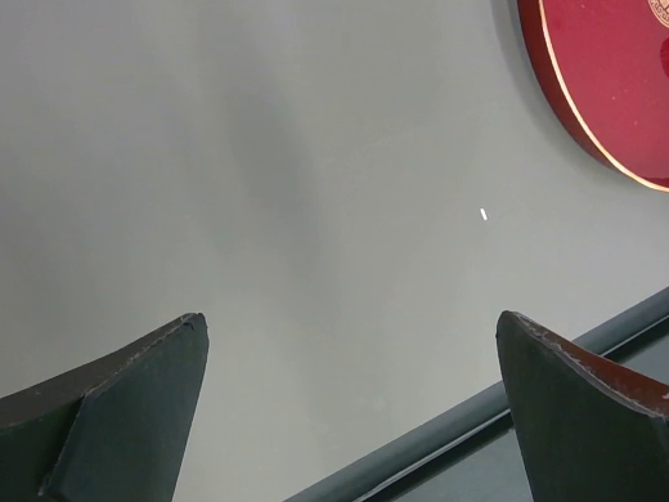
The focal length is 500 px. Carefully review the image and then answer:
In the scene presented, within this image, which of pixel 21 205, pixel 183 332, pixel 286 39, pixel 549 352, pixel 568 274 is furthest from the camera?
pixel 568 274

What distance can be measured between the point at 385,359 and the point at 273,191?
0.414ft

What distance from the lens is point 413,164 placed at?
0.982 ft

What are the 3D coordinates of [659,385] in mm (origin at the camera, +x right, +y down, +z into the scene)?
(59, 24, 89)

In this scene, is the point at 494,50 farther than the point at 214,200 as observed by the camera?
Yes

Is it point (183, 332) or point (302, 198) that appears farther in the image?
point (302, 198)

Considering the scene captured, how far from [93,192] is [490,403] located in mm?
289

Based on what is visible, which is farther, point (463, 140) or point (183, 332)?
point (463, 140)

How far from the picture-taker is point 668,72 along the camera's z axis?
35.9 cm

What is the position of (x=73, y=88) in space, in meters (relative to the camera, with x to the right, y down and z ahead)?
(-0.119, -0.074, 0.233)

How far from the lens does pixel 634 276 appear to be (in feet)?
1.257

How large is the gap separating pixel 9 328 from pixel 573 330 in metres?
0.357

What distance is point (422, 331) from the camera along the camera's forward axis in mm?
320

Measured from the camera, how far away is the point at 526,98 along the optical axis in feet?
1.054

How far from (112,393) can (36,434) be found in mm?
22

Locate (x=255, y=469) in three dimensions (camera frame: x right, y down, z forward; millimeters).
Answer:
(-46, 128, 292)

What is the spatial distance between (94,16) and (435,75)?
181mm

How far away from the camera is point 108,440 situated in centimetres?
9.1

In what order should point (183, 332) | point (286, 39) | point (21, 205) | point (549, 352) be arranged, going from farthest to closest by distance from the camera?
point (286, 39), point (21, 205), point (183, 332), point (549, 352)

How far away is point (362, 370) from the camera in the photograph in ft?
1.011

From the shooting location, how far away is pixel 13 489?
0.218 ft

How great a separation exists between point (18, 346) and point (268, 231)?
13.2cm

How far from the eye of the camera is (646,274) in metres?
0.388
